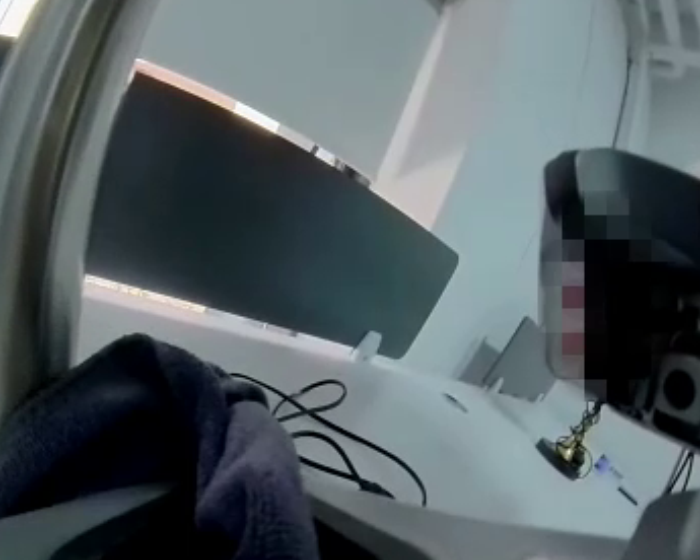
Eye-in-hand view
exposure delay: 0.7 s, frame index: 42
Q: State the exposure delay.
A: 0.7 s
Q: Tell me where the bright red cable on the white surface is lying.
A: The cable there is black, not red.
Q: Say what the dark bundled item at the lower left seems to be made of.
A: It seems to be made of soft, fuzzy fabric.
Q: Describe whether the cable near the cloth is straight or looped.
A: It is lying loosely in loops.
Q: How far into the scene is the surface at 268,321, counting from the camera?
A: 0.428 m
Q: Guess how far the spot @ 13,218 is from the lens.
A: 0.045 m
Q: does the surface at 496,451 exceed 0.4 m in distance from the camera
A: yes
